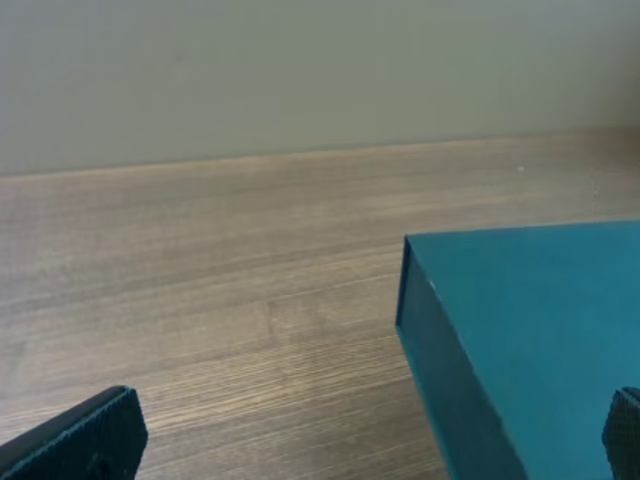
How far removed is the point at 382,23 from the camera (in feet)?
1.910

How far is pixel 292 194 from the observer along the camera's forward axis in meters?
0.541

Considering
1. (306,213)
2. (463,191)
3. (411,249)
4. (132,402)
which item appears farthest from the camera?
(463,191)

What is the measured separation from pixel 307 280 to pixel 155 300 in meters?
0.118

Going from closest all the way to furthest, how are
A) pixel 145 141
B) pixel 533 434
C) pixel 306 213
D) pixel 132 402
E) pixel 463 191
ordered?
pixel 132 402
pixel 533 434
pixel 306 213
pixel 463 191
pixel 145 141

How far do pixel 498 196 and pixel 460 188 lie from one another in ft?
0.145

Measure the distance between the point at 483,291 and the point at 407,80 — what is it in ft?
1.404

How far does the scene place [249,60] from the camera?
57.0 cm

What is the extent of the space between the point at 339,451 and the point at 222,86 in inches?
17.16

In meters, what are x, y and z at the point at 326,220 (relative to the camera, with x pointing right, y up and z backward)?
(0.007, 0.019, -0.498)

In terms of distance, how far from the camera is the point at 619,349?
23.3 centimetres

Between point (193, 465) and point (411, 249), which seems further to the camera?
point (411, 249)

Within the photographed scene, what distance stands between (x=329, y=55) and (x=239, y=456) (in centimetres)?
46.0

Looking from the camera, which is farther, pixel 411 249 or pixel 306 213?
pixel 306 213

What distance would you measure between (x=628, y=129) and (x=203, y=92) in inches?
25.83

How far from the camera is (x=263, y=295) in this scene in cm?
39.8

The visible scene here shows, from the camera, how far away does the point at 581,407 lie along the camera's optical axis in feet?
0.668

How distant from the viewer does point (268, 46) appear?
567 millimetres

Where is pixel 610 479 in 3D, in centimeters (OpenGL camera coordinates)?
(11.0, -9.1, -17.7)

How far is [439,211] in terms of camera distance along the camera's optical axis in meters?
0.515

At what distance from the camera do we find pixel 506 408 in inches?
8.02

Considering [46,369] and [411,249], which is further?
[46,369]

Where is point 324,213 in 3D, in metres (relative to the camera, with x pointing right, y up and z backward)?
(0.006, 0.028, -0.510)
